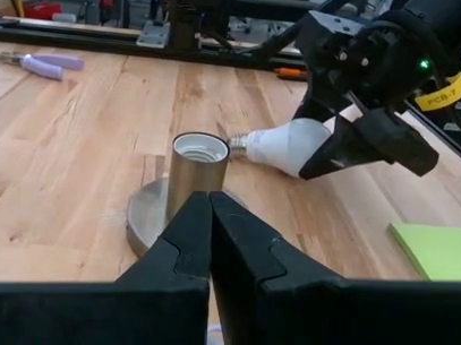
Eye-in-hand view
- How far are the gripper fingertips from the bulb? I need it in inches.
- My estimate: 10.4 inches.
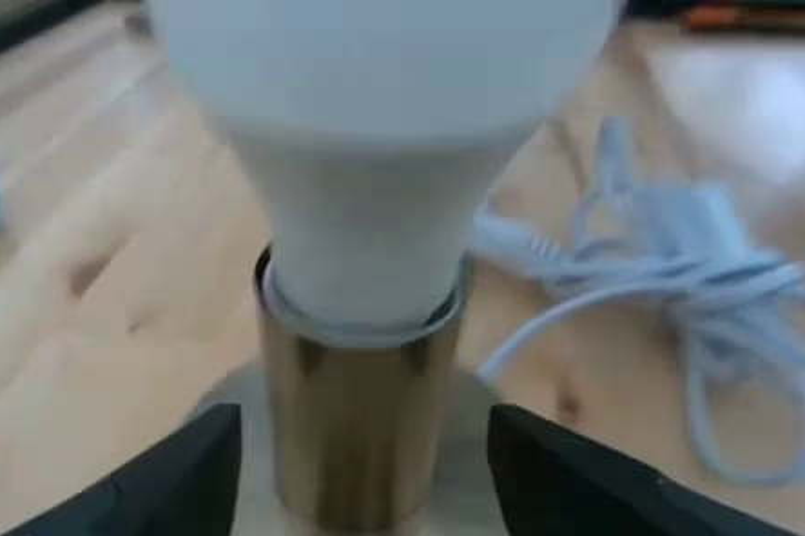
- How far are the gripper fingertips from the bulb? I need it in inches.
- My estimate: 2.5 inches.
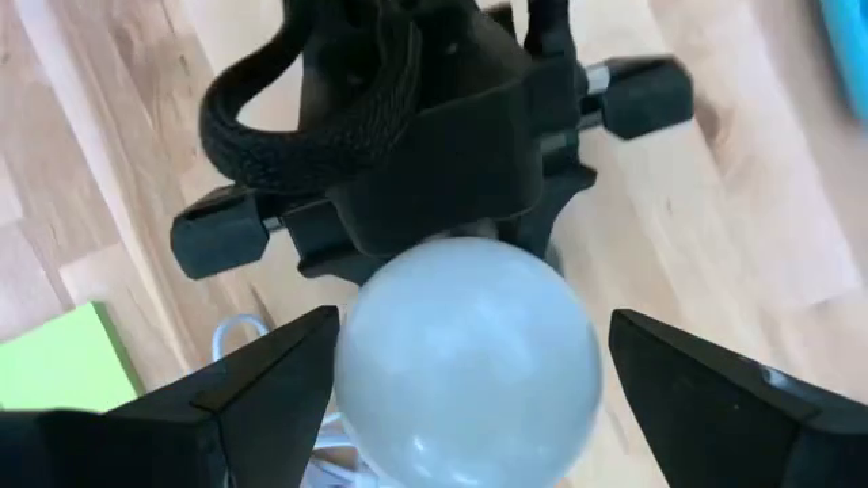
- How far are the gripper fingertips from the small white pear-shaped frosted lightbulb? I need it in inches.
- My estimate: 1.0 inches.
